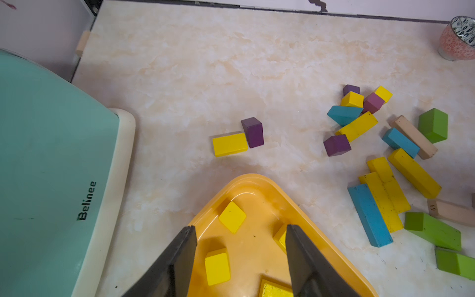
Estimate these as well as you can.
[INFO] distance, fingertips to the orange-yellow tray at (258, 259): 7.6in
[INFO] the purple cube at (251, 124) L-R distance from jaws: 0.9in right
[INFO] lateral correction for the yellow building block at (228, 144): 0.8in left
